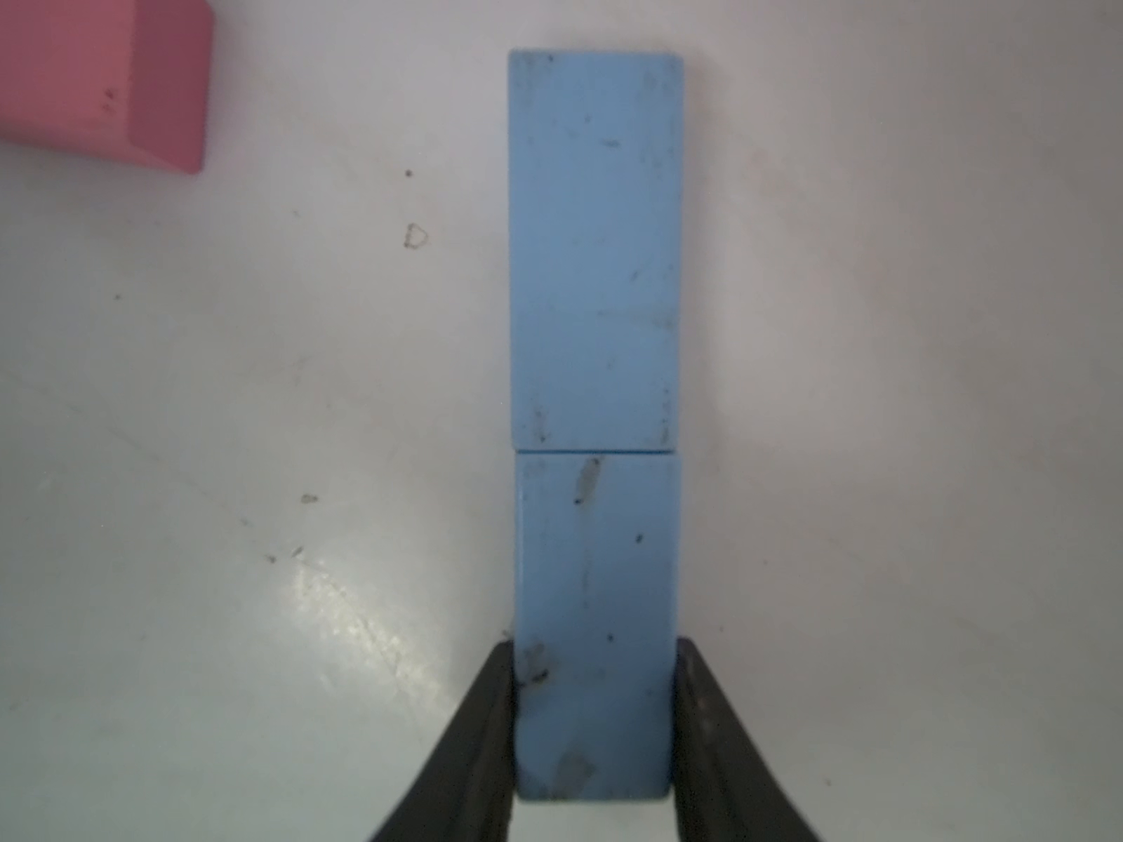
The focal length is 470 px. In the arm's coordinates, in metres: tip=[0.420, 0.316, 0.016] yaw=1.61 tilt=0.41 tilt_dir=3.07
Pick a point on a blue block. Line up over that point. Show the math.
Blue block: pixel (597, 626)
Going straight down, the gripper lands at: (593, 673)
Offset right in the picture ≈ 0.000 m
Offset up in the picture ≈ 0.015 m
Picture right, in the arm's axes = (cos(yaw), sin(yaw)) = (cos(1.61), sin(1.61)) = (-0.039, 0.999)
Picture up, in the arm's axes = (-sin(yaw), cos(yaw)) = (-0.999, -0.039)
Move = offset right * picture right + offset up * picture up = 0.000 * (-0.039, 0.999) + 0.015 * (-0.999, -0.039) = (-0.015, -0.001) m
Target = tip + move = (0.420, 0.316) + (-0.015, -0.001) = (0.405, 0.315) m
Distance to move = sqrt((-0.015)^2 + (-0.001)^2) = 0.015 m
Lined up before moving (within 0.02 m)? 0.015 < 0.02, so yes
